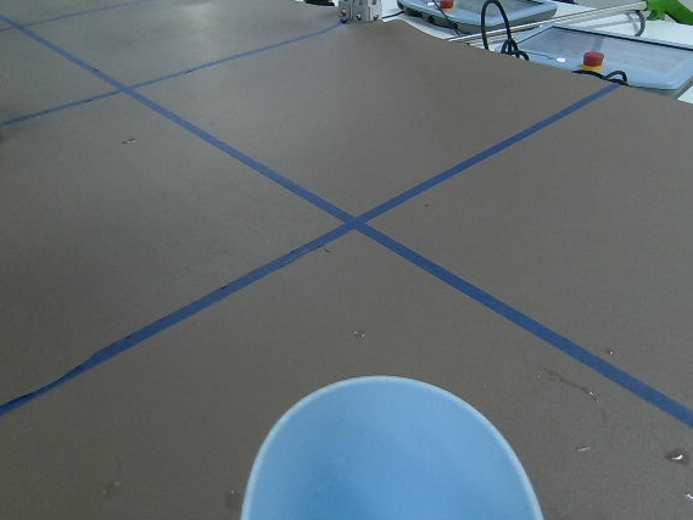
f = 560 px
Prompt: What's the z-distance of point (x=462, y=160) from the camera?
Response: Depth: 0.496 meters.

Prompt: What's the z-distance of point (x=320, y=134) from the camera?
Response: Depth: 0.544 meters.

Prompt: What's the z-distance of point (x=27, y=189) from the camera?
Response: Depth: 0.476 meters.

